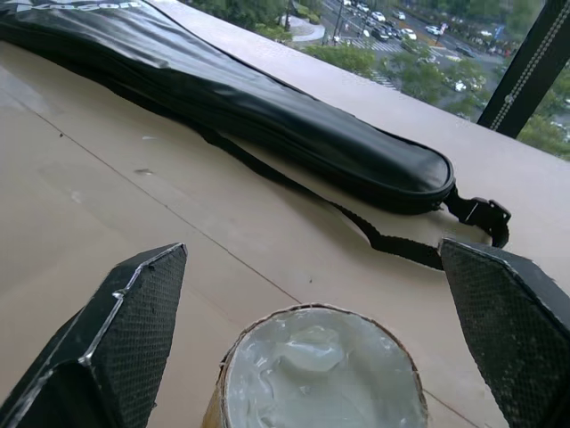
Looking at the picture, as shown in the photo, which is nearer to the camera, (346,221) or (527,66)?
(346,221)

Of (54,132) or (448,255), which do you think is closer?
(448,255)

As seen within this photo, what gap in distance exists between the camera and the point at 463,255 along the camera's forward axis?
3.52 inches

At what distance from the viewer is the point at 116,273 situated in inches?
2.89

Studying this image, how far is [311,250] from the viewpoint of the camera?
235 mm

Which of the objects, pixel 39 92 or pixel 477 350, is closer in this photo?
pixel 477 350

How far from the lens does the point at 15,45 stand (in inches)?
15.47

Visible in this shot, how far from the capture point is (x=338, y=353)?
0.097 m

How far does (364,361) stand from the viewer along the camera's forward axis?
9.5cm

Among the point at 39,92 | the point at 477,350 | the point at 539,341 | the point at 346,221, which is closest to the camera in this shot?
the point at 539,341

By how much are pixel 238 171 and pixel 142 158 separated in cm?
7.7

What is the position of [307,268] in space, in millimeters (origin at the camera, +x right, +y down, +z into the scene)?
(16, 34, 222)

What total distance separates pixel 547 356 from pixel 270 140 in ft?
0.947

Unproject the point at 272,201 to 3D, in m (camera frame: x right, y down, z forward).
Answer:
(-0.008, -0.011, 0.272)

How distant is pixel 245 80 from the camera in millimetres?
386

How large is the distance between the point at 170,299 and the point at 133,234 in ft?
0.475

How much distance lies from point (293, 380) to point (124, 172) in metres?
0.222

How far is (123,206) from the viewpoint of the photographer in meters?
0.235

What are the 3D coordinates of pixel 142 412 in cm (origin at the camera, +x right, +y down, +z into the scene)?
(-2.8, 4.0, 7.1)

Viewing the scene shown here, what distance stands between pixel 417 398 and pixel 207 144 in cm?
27.6

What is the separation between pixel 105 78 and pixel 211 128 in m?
0.140

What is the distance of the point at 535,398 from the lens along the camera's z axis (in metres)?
0.064

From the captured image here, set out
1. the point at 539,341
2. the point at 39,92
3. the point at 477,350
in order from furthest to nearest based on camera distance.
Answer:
the point at 39,92 → the point at 477,350 → the point at 539,341
